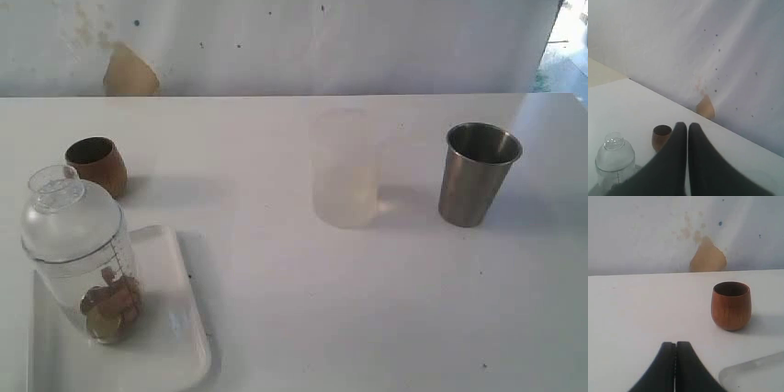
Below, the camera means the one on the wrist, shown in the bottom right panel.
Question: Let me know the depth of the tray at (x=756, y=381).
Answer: 35.8cm

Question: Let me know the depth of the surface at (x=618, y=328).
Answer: 47.4cm

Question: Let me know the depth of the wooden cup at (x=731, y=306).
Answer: 41.9cm

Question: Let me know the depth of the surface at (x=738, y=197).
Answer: 60.5cm

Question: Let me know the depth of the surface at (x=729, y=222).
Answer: 64.3cm

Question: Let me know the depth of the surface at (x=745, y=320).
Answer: 43.7cm

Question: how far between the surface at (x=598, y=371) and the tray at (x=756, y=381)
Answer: 24.0cm

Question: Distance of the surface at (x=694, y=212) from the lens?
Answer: 62.7cm

